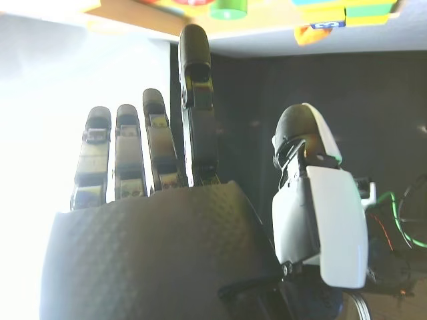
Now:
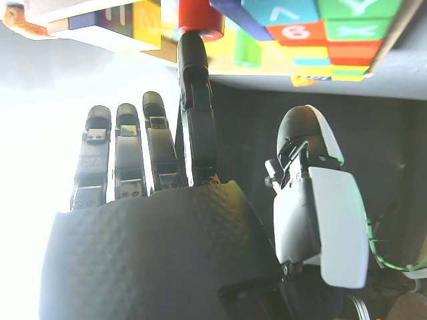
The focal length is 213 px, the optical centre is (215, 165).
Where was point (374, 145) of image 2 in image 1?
[396, 109]
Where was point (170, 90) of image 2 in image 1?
[159, 66]
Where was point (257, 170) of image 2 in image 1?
[266, 147]
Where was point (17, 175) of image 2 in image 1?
[1, 176]
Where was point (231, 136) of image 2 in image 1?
[235, 112]
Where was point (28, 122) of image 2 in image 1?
[2, 118]
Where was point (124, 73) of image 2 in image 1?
[103, 51]
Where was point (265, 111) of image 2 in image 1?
[269, 80]
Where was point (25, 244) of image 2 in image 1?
[24, 245]
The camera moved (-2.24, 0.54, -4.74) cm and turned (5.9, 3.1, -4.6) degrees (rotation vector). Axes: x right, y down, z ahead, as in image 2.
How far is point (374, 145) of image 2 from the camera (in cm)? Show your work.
In image 1: (396, 109)
Lens distortion: too large to triangulate
Depth by eye: about 65.9 cm
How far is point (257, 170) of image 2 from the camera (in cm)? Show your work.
In image 1: (266, 147)
Lens distortion: small
Without the rotation = (266, 147) rotated by (-5.9, -3.1, 4.6) degrees = (254, 173)
Shift in x = 254 - 257 = -3 px, too small to triangulate
Depth by eye: about 80.3 cm
